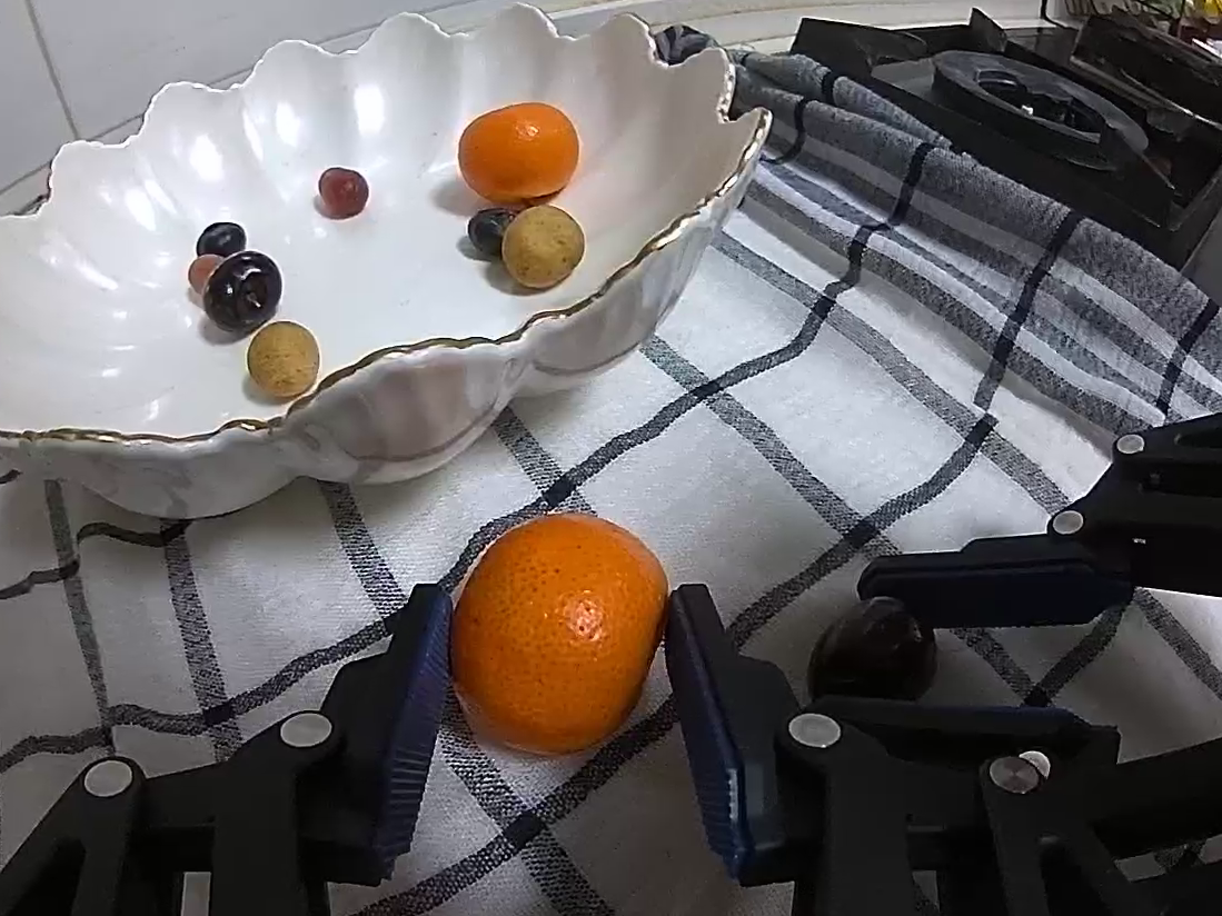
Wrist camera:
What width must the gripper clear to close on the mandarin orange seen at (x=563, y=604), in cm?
3.5 cm

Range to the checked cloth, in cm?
19.5 cm

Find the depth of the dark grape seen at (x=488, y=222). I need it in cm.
22.5 cm

